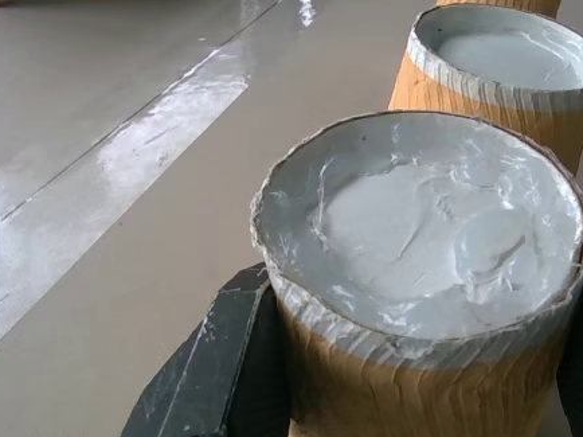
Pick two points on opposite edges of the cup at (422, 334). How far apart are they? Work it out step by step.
True span: about 4.1 cm
Endpoints: (290, 334), (564, 334)
Span in the image = 564 - 290 = 274 px
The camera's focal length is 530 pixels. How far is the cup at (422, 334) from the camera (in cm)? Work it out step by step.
Distance = focal length * true span / span in the image = 530 * 4.1 / 274 = 7.9 cm
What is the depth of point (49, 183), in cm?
20.9
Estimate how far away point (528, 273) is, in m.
0.078
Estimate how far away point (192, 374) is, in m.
0.065
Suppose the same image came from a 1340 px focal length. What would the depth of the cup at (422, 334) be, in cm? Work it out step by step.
Distance = focal length * true span / span in the image = 1340 * 4.1 / 274 = 20.1 cm
